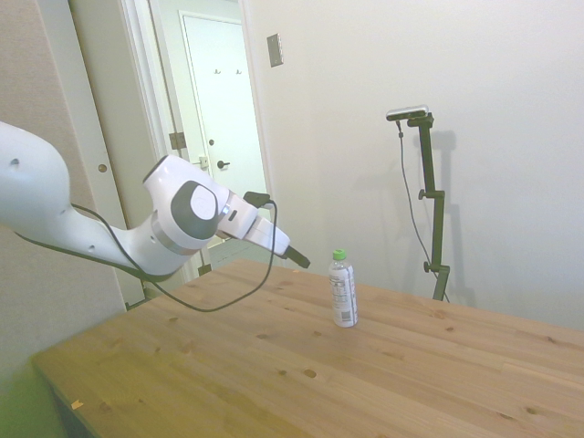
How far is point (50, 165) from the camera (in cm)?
41.6
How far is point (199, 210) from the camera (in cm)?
55.8
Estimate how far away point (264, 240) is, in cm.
63.0
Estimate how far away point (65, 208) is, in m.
0.46
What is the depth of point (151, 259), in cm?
57.3
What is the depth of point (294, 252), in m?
0.71
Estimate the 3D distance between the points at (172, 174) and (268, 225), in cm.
18.2
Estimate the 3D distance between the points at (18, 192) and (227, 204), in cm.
31.3
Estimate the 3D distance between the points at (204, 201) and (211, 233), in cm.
5.3
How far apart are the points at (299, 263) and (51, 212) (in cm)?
43.9
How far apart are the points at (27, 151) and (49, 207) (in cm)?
6.6
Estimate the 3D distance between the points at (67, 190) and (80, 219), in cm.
9.2
